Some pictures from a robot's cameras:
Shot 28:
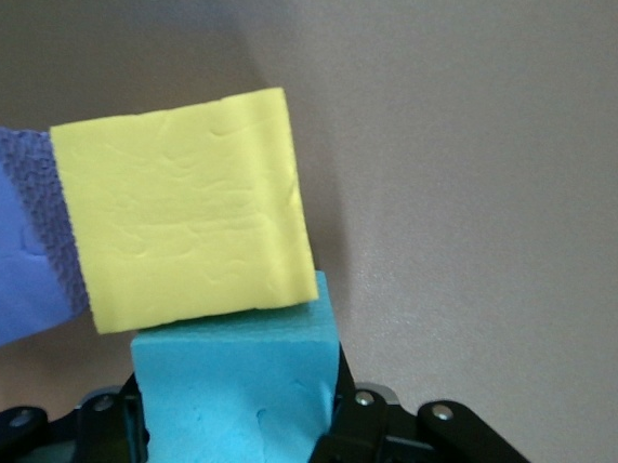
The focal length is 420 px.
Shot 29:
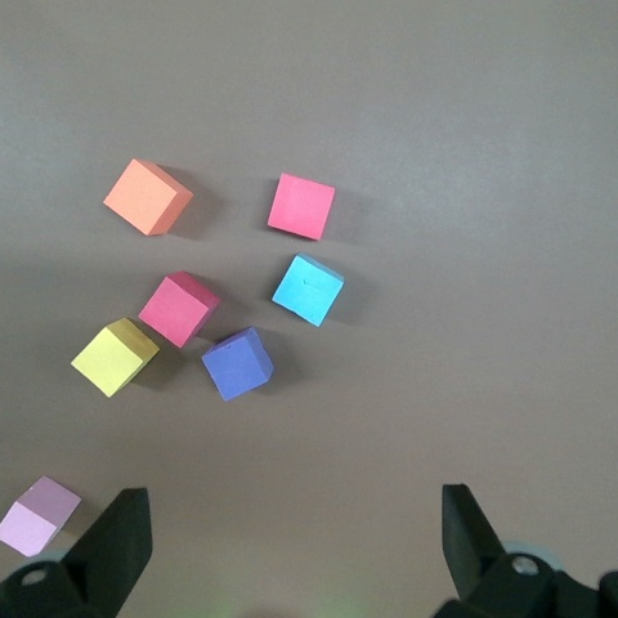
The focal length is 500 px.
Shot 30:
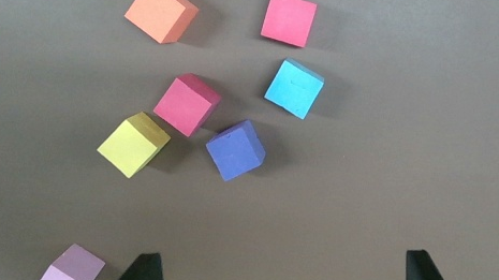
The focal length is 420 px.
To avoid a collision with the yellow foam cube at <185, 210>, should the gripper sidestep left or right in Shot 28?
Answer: Right.
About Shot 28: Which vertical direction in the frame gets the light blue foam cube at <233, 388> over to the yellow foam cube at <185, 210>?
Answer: Up.
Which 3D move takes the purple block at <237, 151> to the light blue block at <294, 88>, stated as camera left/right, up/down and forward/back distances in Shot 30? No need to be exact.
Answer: Right: 0.08 m / up: 0.09 m / back: 0.01 m.
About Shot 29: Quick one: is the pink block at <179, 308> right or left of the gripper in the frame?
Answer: Left.
